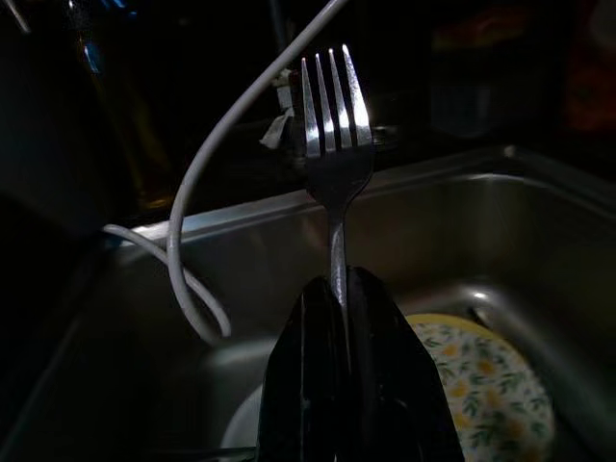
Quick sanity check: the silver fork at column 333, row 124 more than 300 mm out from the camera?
nope
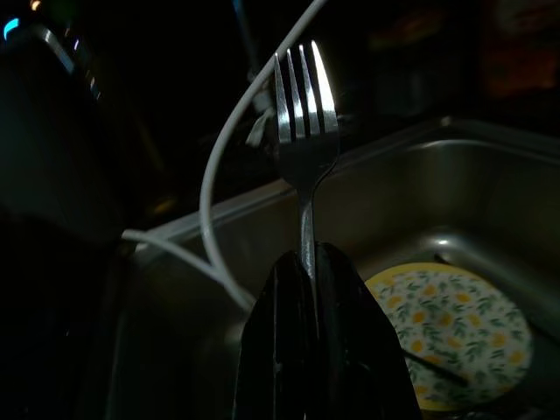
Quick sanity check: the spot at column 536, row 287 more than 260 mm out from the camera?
yep
